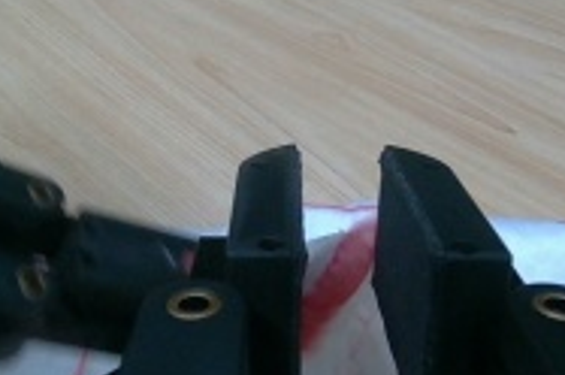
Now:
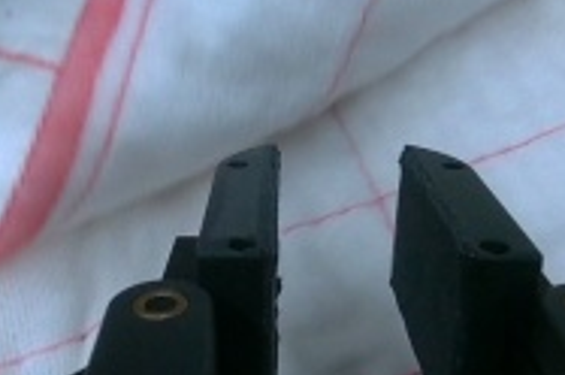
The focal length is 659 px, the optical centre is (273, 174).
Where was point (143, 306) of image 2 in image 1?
on the gripper
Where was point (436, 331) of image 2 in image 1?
on the gripper
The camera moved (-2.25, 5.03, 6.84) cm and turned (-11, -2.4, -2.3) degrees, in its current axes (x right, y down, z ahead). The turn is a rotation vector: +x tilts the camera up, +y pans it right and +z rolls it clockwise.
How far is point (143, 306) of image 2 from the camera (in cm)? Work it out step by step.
Match in image 1: it moves with the camera, so can't triangulate
Depth by eye ≈ 7.0 cm
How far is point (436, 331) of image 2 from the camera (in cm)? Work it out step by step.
Match in image 1: it moves with the camera, so can't triangulate
Depth by eye ≈ 7.9 cm
